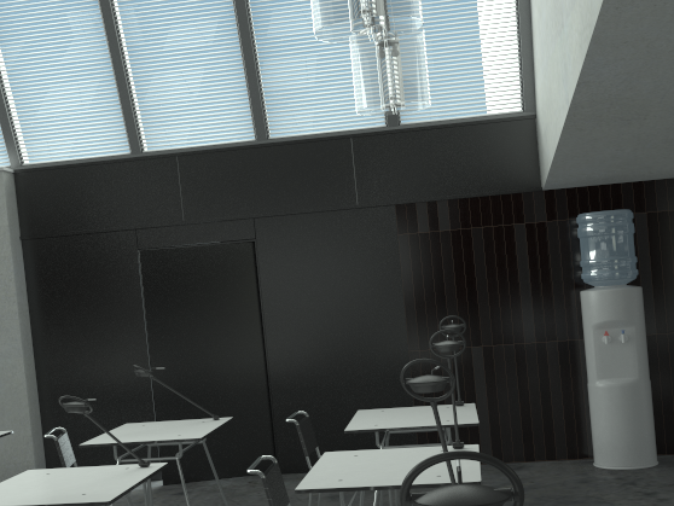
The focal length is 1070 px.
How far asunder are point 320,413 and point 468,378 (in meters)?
1.14

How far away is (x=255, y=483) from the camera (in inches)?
308

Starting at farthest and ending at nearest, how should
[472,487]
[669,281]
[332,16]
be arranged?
[669,281], [332,16], [472,487]

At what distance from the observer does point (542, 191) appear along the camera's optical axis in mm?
7967

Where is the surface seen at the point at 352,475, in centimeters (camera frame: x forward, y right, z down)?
(424, 6, 89)

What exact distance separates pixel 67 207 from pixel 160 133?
94 centimetres

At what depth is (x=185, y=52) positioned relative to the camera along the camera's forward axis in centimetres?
803

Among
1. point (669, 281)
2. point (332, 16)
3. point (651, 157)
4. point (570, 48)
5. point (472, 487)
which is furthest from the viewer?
point (669, 281)

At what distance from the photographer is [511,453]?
313 inches

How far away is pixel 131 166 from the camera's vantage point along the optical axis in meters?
8.28

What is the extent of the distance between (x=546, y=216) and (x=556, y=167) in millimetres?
694

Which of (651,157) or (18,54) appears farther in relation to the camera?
(18,54)

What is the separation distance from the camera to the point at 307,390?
26.7 ft

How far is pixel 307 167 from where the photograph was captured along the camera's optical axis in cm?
814

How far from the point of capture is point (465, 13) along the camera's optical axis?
7.82m

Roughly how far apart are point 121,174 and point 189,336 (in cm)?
137

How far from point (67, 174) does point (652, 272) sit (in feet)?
14.6

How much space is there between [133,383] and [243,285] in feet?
3.82

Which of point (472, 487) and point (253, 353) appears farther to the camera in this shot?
point (253, 353)

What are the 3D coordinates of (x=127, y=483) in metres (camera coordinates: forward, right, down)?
(4.41, -0.88, 0.97)

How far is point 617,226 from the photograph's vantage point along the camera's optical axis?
7.46 m

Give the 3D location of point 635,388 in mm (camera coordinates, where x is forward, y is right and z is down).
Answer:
(7410, 2029, 926)

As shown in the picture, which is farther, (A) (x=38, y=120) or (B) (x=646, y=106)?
(A) (x=38, y=120)
